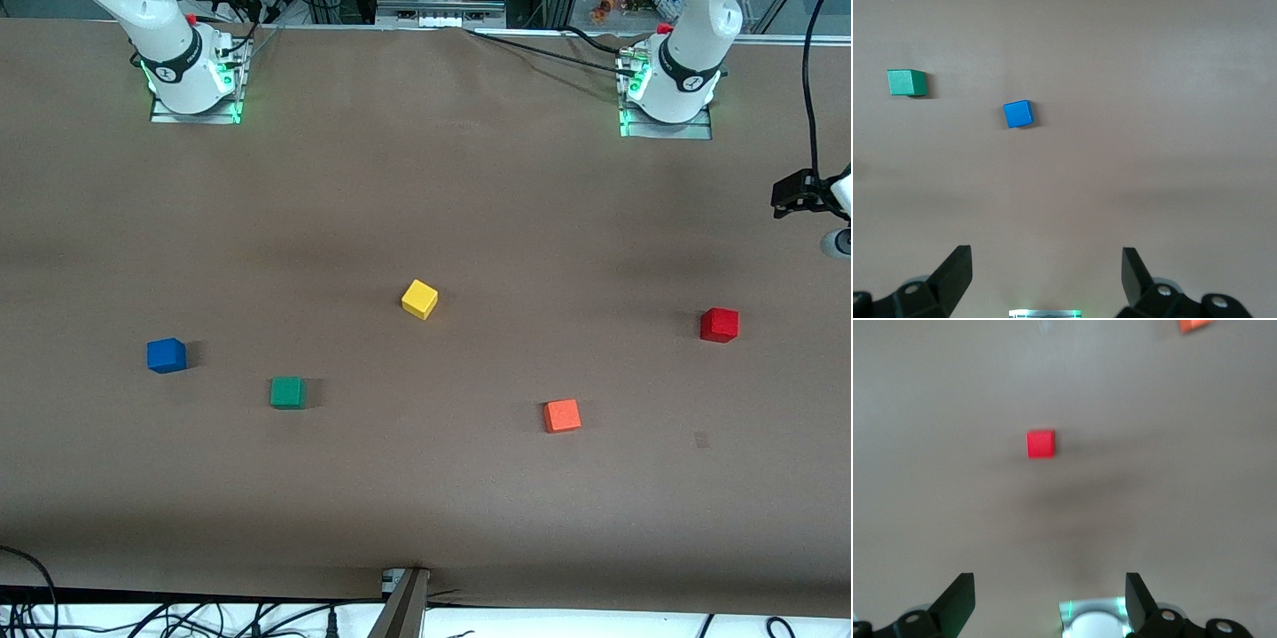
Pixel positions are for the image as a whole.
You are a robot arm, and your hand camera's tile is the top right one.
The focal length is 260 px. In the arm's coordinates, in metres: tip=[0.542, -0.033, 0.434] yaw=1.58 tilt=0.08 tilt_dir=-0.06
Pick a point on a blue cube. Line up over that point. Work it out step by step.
Blue cube: pixel (1018, 113)
Going straight down, the gripper lands at: (1061, 149)
Offset right in the picture ~ -0.085 m
Offset up in the picture ~ 0.084 m
Picture right, in the arm's axes = (cos(yaw), sin(yaw)) = (cos(1.58), sin(1.58)) = (-0.009, 1.000)
Picture up, in the arm's axes = (-sin(yaw), cos(yaw)) = (-1.000, -0.009)
Move = offset right * picture right + offset up * picture up = -0.085 * (-0.009, 1.000) + 0.084 * (-1.000, -0.009) = (-0.083, -0.086) m
New position = tip + move = (0.542, -0.033) + (-0.083, -0.086) = (0.459, -0.119) m
Length of the move = sqrt((-0.083)**2 + (-0.086)**2) = 0.120 m
Lined up before moving (within 0.02 m)? 0.120 >= 0.02, so no
